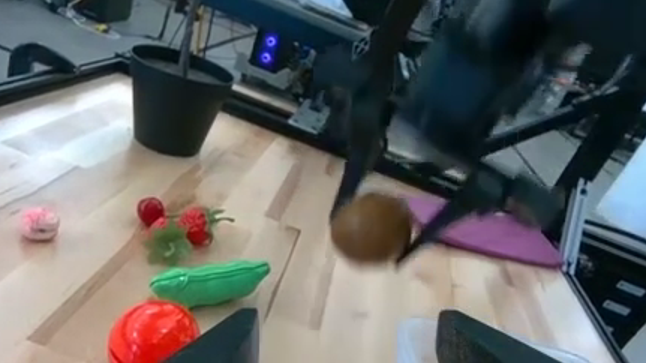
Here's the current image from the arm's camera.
Operator: Along the gripper's forward direction, how far do the fingertips have left to the red ball at 156,327? Measure in cm.
Robot: 15.4
Operator: How much space is there between your fingertips and the small red strawberry at 149,204? Measure in cm.
Robot: 35.8
Operator: Is the red ball at 156,327 leftward or rightward of the gripper?
Robot: left
